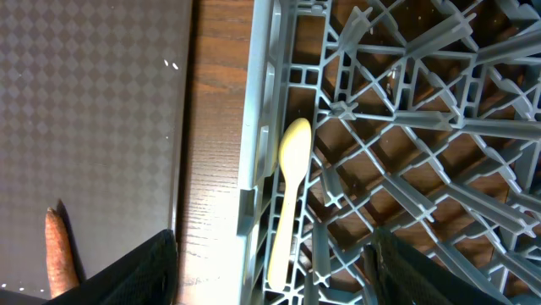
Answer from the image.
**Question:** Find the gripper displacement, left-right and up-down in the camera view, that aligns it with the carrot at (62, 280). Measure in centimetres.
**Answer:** Left 23 centimetres and down 18 centimetres

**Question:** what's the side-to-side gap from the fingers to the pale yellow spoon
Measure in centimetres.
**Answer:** Right 2 centimetres

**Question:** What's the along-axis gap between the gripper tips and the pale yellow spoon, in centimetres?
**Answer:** 13 centimetres

